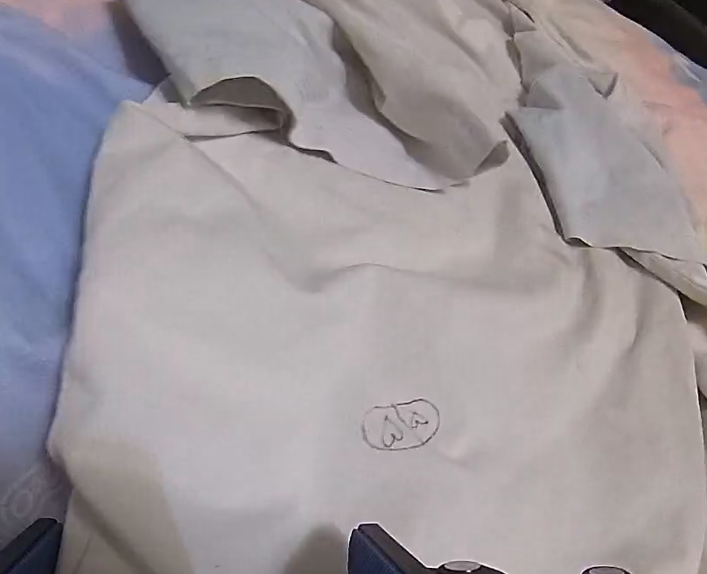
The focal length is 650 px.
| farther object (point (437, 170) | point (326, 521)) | point (437, 170) |
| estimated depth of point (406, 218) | 269 millimetres |
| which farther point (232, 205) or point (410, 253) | point (410, 253) |
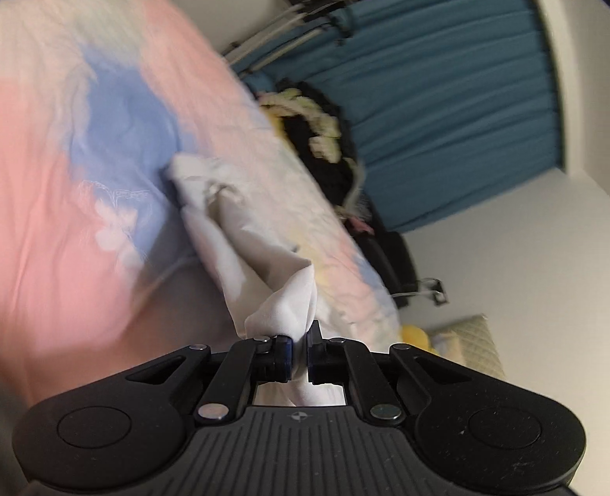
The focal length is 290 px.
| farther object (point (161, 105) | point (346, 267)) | point (346, 267) |
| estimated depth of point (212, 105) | 508 millimetres |
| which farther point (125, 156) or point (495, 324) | point (495, 324) |
